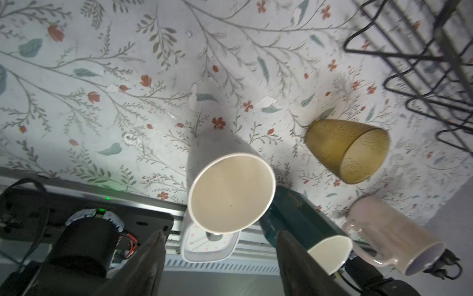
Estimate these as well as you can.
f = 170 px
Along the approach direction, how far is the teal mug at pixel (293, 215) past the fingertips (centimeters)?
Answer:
about 9.9cm
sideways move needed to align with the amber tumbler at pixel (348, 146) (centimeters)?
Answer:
right by 14.2cm
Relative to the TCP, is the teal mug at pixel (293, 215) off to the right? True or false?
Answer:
true
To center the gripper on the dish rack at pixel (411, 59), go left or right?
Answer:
right
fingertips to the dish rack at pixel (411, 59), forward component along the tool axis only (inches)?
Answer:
about 8.6in
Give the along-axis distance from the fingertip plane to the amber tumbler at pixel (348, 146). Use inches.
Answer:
about 4.2in
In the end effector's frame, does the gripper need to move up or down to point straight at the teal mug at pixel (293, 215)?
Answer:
down
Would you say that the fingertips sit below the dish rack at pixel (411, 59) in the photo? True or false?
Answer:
true
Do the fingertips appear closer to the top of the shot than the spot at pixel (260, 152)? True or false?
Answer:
false
